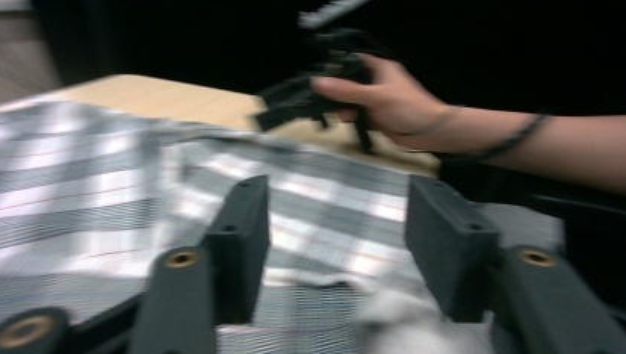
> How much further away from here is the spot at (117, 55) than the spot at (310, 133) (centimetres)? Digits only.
93.4
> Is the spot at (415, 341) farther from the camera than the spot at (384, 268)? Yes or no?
No
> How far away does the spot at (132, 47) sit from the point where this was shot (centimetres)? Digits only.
140.0
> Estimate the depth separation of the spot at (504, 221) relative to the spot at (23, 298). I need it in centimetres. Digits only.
9.6
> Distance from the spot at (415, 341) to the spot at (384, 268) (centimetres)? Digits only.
5.9
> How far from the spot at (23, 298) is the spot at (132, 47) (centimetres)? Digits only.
148.2
